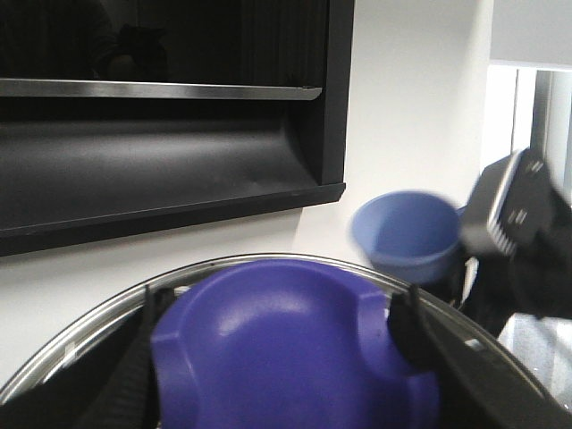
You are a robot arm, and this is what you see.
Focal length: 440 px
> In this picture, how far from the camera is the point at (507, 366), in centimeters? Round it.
8
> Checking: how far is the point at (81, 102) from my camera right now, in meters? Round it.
0.38
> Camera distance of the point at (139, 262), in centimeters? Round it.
45
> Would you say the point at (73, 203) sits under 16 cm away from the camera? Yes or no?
no
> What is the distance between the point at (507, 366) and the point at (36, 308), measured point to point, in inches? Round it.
17
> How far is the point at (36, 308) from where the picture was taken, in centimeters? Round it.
41
